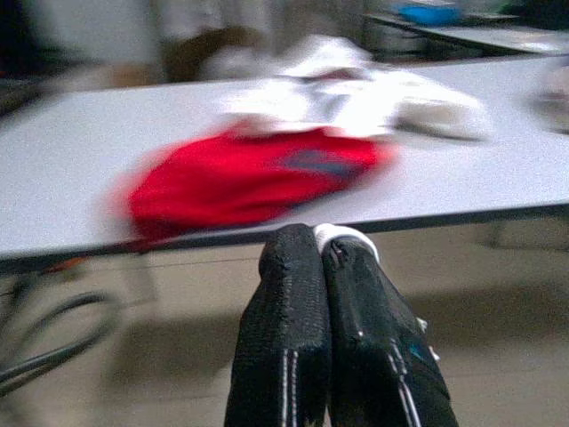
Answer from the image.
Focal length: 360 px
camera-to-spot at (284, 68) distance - 0.587 meters
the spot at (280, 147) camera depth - 0.406 meters
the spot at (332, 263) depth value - 0.078 meters
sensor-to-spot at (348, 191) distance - 0.411 meters
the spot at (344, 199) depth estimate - 0.397 meters
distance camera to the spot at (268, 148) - 0.401 meters
